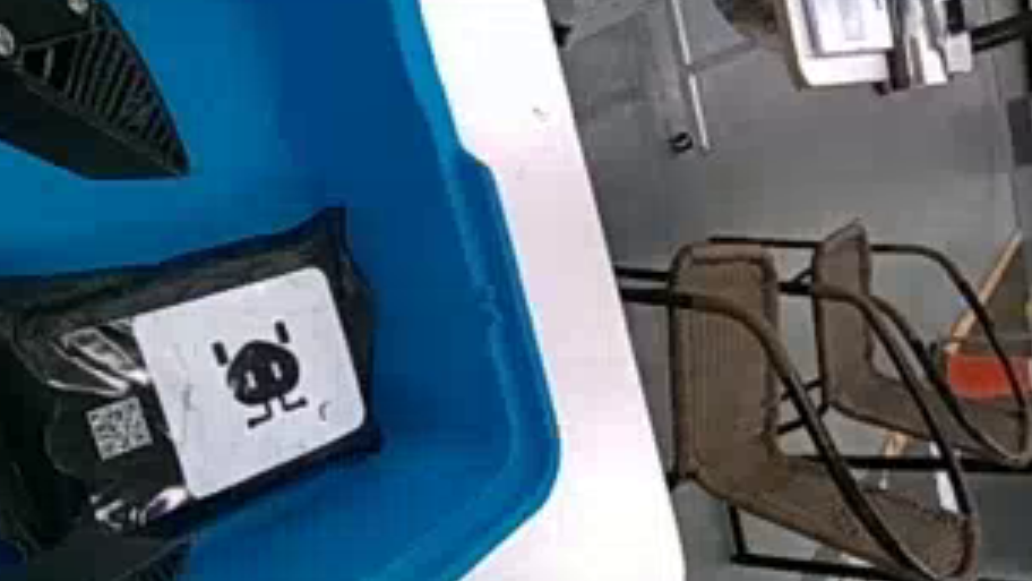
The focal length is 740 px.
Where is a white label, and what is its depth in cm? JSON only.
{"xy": [246, 348], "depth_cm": 21.9}
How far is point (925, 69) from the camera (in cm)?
129.0
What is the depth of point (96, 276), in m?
0.197
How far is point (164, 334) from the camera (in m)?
0.202
